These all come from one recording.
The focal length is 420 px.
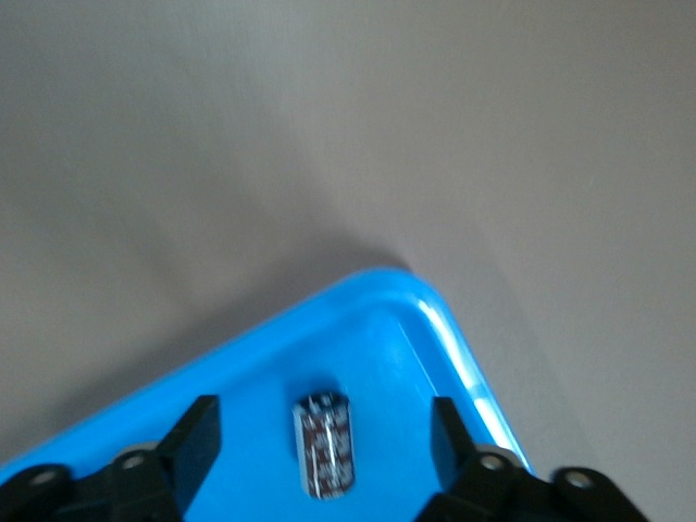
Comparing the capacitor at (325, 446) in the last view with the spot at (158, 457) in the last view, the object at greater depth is the capacitor at (325, 446) in the last view.
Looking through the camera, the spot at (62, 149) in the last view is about 214 mm away.
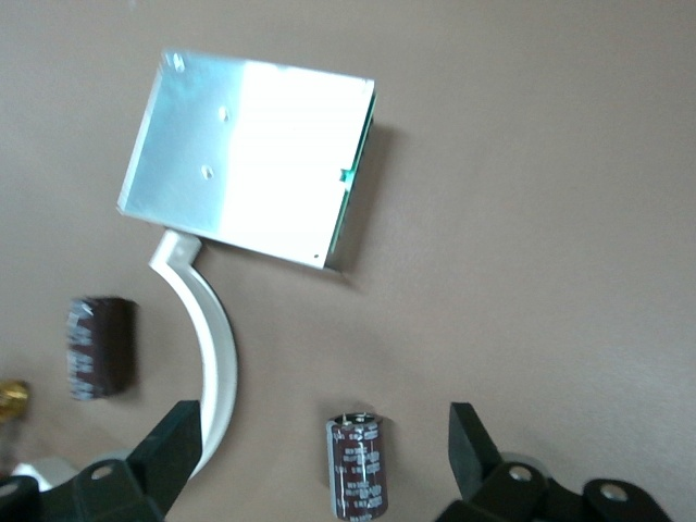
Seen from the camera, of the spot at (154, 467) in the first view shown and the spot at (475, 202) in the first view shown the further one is the spot at (475, 202) in the first view shown.
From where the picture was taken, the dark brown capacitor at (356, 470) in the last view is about 210 mm away.
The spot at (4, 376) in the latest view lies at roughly 296 mm from the camera.
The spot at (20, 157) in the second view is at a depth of 310 mm.
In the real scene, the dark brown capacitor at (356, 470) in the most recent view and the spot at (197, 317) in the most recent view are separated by 120 mm, point to point.
